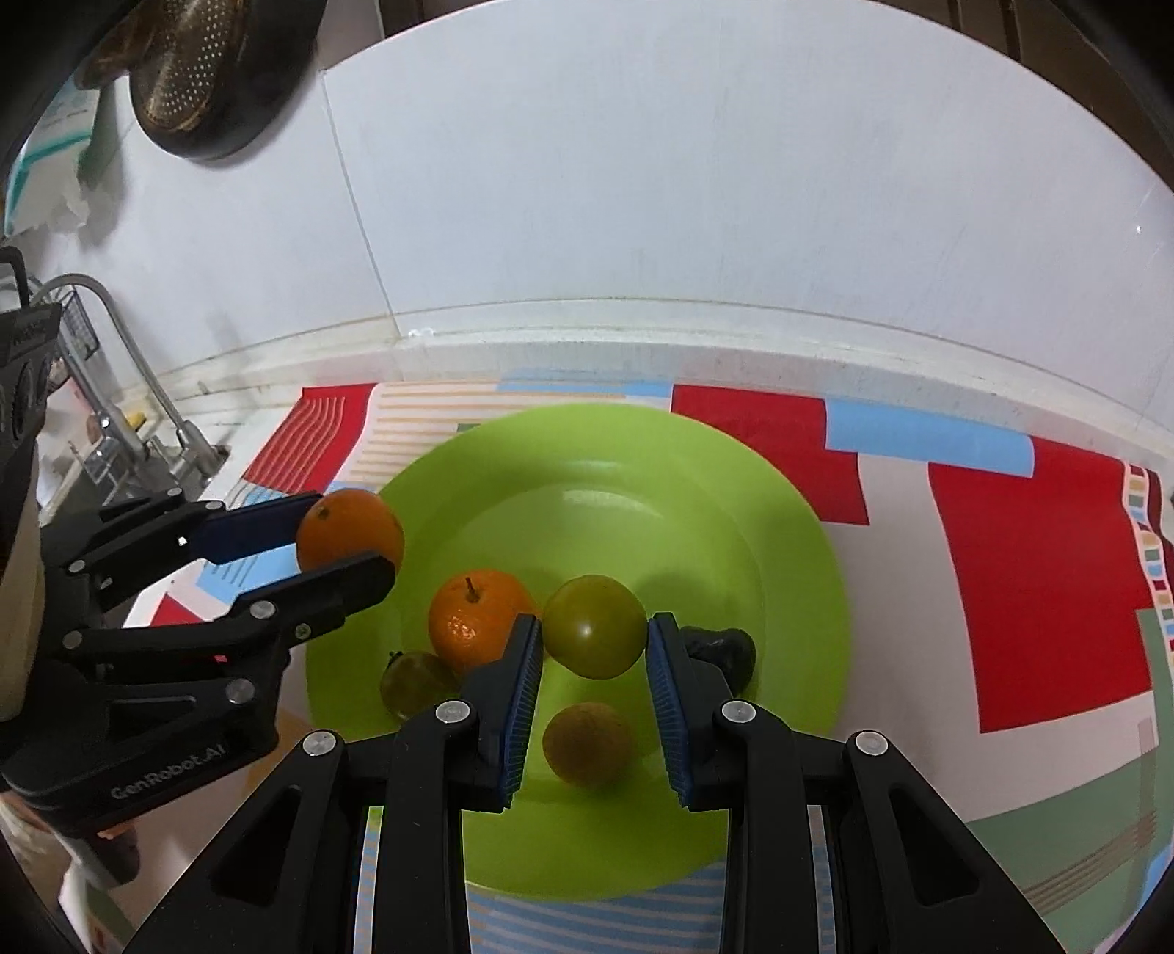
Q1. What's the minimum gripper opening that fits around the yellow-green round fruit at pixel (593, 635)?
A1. Approximately 2.8 centimeters.

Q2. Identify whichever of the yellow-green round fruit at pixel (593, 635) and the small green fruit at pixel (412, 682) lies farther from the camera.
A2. The small green fruit.

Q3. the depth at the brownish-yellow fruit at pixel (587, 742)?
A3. Approximately 12.0 centimeters.

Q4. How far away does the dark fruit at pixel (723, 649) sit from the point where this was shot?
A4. Approximately 13.1 centimeters.

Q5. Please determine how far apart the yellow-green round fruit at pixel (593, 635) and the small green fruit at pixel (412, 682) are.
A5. Approximately 7.3 centimeters.

